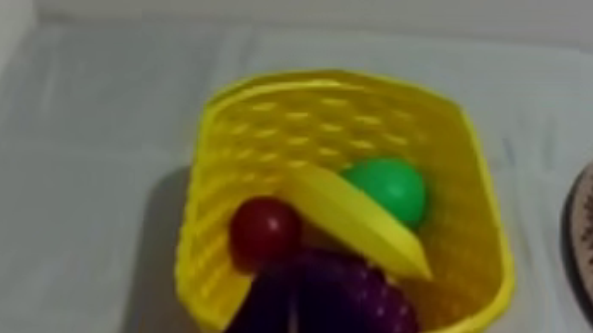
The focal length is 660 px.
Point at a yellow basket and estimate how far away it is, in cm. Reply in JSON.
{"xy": [328, 118], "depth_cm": 51.1}
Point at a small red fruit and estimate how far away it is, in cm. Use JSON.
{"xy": [264, 221], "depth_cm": 46.7}
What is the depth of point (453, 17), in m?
0.736
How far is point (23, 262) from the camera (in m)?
0.489
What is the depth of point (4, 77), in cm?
68.4
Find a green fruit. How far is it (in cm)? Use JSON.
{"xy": [383, 176], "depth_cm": 47.1}
